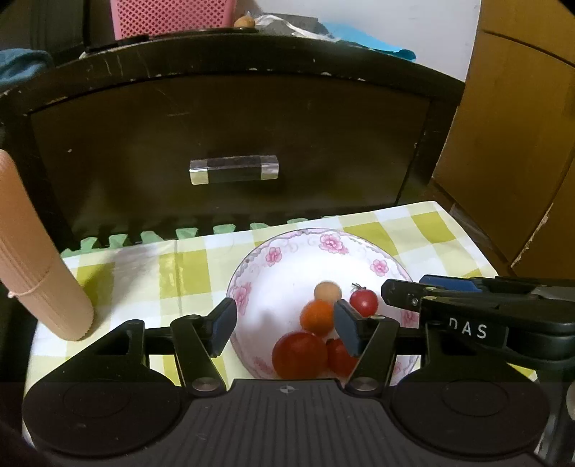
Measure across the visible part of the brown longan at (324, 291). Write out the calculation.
True size ~ 2.6 cm
Opposite edges: (314, 288), (341, 296)
Size in pixels = sqrt((341 - 314)**2 + (296 - 288)**2) = 28 px
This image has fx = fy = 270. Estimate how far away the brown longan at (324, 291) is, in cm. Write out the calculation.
Distance = focal length * true size / size in pixels = 270 * 2.6 / 28 = 25.1 cm
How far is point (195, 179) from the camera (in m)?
0.245
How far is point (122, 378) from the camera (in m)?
0.056
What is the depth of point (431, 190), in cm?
86.3
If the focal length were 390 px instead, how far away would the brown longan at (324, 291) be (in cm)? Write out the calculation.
Distance = focal length * true size / size in pixels = 390 * 2.6 / 28 = 36.2 cm
